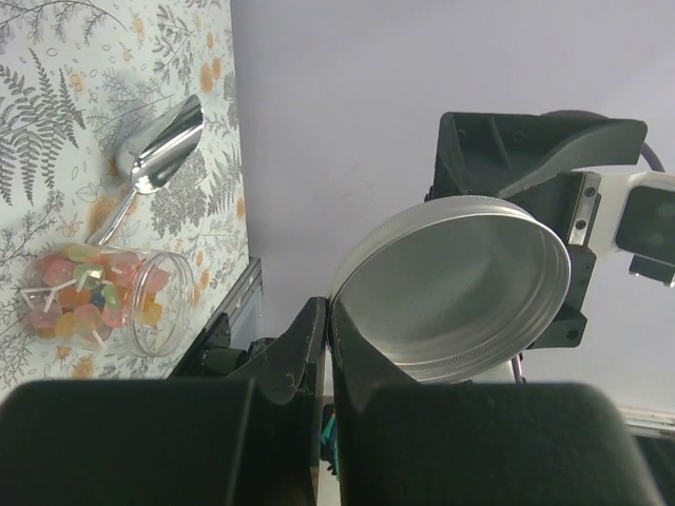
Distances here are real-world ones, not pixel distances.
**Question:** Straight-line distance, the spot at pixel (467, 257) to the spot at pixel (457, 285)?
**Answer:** Close to 1.3 centimetres.

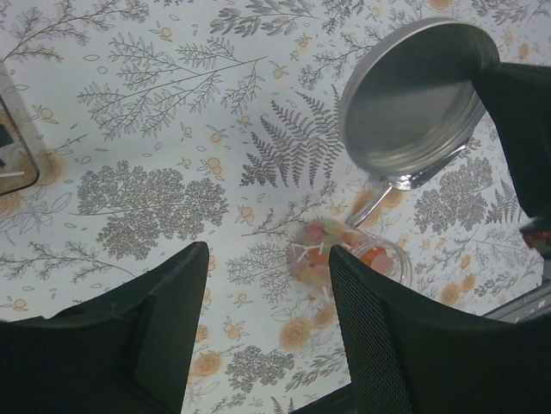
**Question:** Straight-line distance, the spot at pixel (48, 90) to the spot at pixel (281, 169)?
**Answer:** Close to 21.2 centimetres.

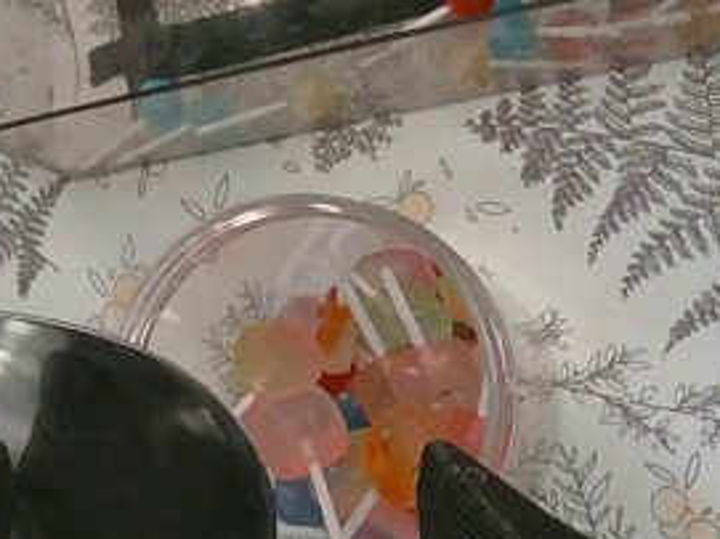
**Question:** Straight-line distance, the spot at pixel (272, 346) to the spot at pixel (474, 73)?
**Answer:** Close to 8.9 centimetres.

